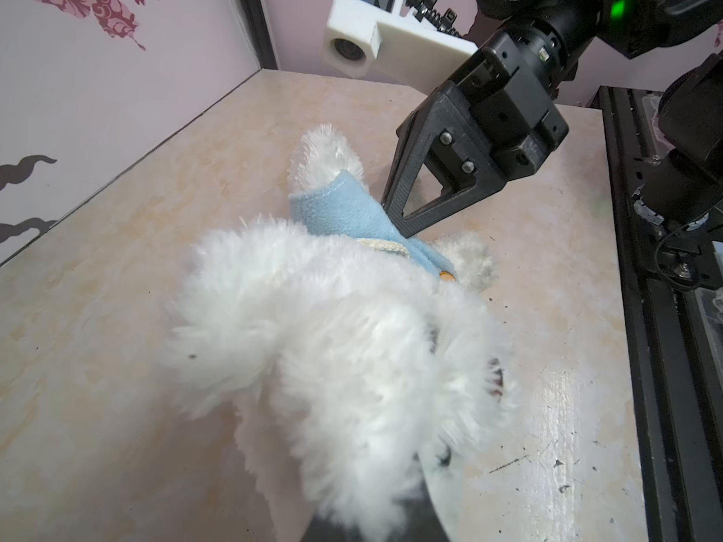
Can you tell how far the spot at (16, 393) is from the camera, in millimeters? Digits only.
302

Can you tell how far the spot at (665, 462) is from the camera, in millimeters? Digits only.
226

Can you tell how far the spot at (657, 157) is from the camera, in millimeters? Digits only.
388

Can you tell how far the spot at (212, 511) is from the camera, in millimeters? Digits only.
236

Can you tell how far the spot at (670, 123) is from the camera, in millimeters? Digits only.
280

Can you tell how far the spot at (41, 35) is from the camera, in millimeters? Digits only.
416

